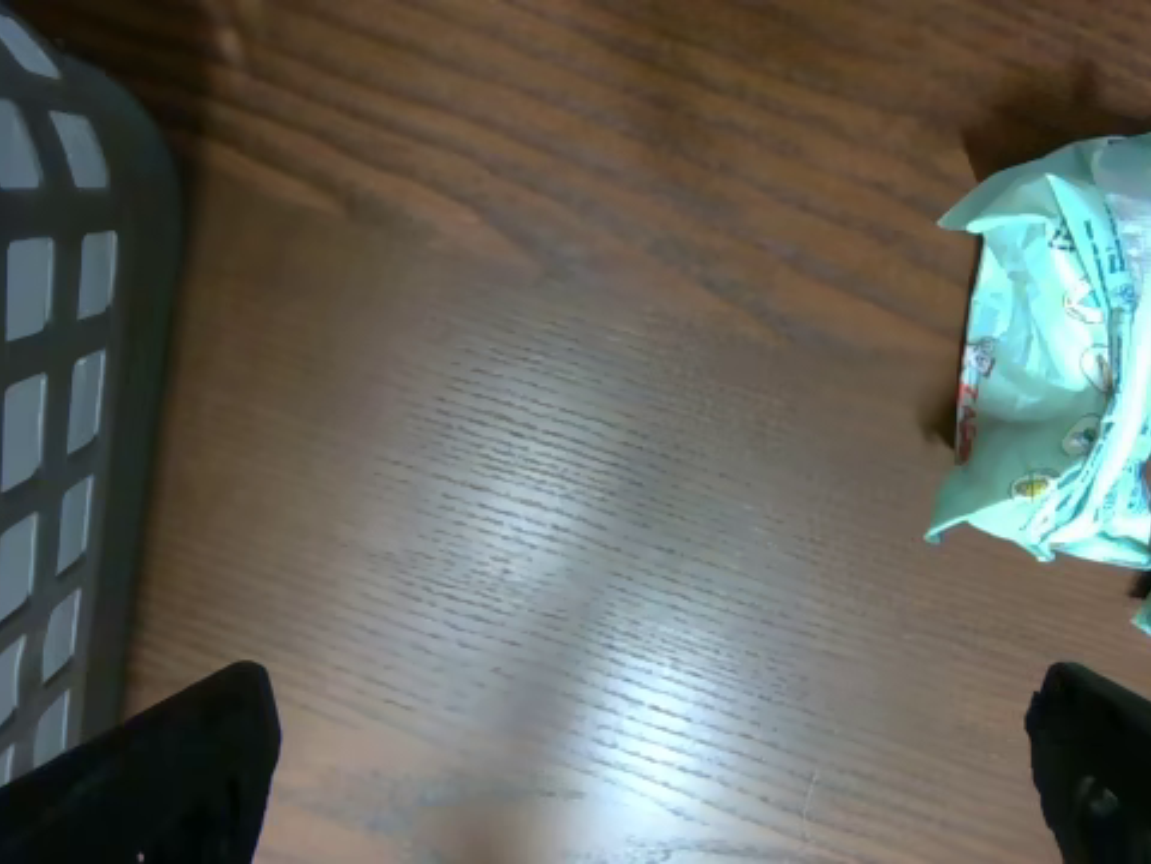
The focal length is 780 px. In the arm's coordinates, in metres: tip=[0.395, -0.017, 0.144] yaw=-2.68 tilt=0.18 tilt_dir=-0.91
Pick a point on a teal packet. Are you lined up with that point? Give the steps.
Teal packet: at (1085, 337)
Going straight down, the gripper lands at: (664, 407)
Gap right in the picture ≈ 0.105 m
Gap up in the picture ≈ 0.031 m
Picture right, in the arm's axes = (cos(yaw), sin(yaw)) = (cos(-2.68), sin(-2.68)) = (-0.895, -0.445)
Picture up, in the arm's axes = (-sin(yaw), cos(yaw)) = (0.445, -0.895)
Move = gap right · picture right + gap up · picture up = 0.105 · (-0.895, -0.445) + 0.031 · (0.445, -0.895) = (-0.080, -0.074) m
Goal = tip + move = (0.395, -0.017) + (-0.080, -0.074) = (0.315, -0.091) m
Distance to move = √((-0.080)² + (-0.074)²) = 0.109 m
Lined up (within 0.02 m)? 0.109 ≥ 0.02, so no
